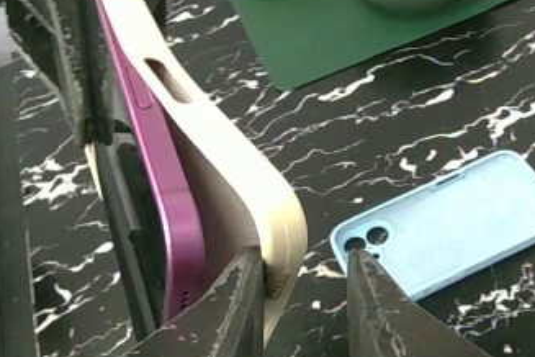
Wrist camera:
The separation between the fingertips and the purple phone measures 0.037 m.
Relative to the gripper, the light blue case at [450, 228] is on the right.
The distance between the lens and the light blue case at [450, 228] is 0.445 m.
